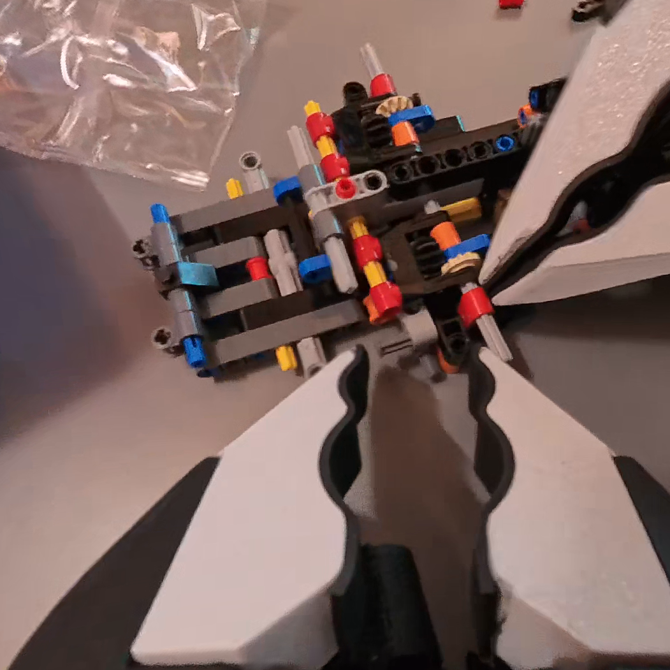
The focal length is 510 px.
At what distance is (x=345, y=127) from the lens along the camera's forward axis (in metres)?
0.175

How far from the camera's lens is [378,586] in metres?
0.137

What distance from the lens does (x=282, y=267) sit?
6.79 inches

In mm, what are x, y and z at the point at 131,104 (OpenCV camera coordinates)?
(-74, -85, 227)

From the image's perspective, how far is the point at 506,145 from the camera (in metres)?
0.157

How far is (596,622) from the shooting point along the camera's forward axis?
5.6 centimetres

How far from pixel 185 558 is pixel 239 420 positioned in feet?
0.304

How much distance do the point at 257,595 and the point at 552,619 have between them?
1.54 inches

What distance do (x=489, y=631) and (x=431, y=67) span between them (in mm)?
211

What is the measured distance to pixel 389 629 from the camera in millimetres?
131

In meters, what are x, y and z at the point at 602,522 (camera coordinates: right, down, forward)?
(0.042, 0.029, 0.071)

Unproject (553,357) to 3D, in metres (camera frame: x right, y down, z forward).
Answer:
(0.071, 0.008, 0.158)

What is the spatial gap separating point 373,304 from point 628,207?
74mm

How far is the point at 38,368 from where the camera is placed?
0.186 meters

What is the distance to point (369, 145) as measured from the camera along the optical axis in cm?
17.4

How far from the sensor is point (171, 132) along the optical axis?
219 mm
